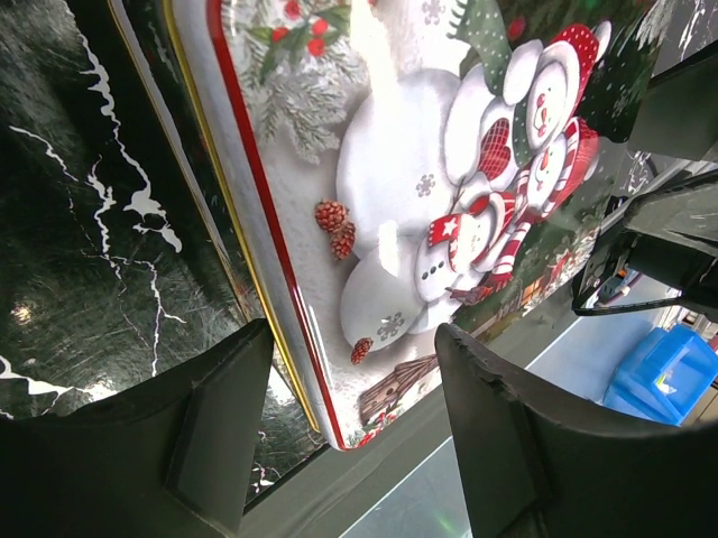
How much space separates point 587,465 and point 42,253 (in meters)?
0.15

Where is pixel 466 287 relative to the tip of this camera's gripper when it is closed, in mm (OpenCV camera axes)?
(40, -14, 9)

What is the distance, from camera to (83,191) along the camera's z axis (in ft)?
0.42

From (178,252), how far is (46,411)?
7.3cm

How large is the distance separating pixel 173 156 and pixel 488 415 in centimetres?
12.0

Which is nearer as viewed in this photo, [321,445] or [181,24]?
[181,24]

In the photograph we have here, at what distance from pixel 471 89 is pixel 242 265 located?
0.11 meters

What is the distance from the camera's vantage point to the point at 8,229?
121mm

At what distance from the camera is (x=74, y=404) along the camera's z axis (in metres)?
0.16

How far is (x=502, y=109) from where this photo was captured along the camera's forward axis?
0.12 m

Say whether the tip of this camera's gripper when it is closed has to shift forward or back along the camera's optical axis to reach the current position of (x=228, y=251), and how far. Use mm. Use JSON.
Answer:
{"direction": "forward", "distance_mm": 19}

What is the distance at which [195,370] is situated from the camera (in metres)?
0.10

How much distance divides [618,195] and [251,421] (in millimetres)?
399

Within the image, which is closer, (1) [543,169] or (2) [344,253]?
(2) [344,253]

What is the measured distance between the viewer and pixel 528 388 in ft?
0.29

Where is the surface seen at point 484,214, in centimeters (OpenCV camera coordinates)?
(4.0, -1.9, 14.2)

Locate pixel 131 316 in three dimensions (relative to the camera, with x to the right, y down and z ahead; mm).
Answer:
(-82, 16, 156)

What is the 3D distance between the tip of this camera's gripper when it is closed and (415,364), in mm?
31

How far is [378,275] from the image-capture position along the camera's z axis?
125 mm

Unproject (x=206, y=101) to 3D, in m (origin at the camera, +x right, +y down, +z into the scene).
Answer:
(-0.029, -0.032, 0.082)

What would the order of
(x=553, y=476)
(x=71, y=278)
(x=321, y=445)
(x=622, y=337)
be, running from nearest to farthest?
(x=553, y=476)
(x=71, y=278)
(x=321, y=445)
(x=622, y=337)

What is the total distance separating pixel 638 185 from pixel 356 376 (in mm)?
398

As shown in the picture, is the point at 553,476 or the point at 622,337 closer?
the point at 553,476

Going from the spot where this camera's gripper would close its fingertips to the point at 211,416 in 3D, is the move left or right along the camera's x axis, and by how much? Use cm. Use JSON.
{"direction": "left", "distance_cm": 2.8}

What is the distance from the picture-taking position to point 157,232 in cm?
14.8

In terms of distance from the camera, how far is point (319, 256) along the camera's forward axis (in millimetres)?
109

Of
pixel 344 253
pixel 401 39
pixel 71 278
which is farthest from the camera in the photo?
pixel 71 278
